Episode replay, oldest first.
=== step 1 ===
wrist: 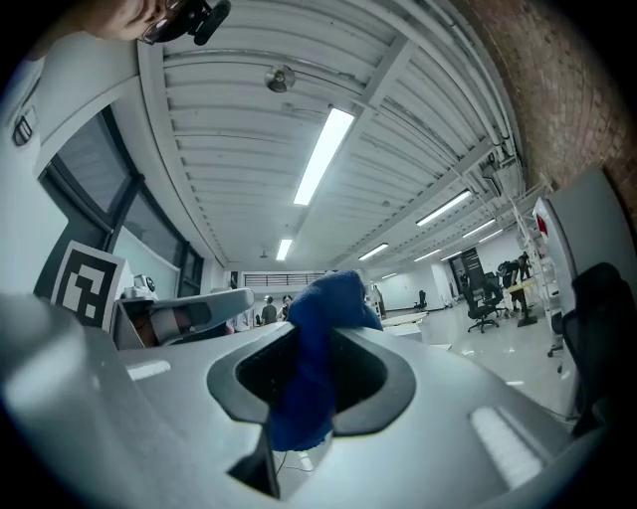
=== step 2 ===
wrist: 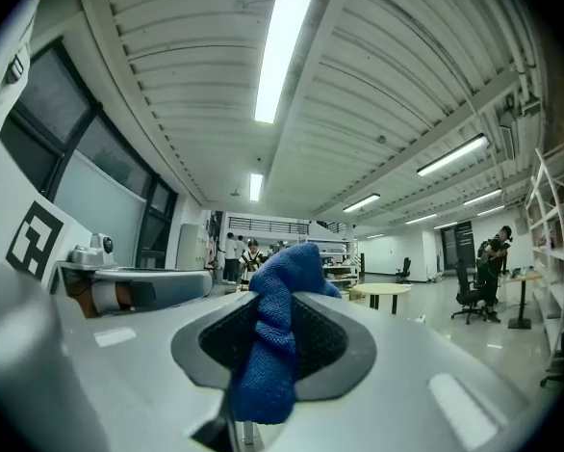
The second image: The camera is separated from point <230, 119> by 1.47 m.
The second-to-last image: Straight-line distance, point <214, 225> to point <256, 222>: 0.83 m.
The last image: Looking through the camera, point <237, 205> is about 4.24 m away.
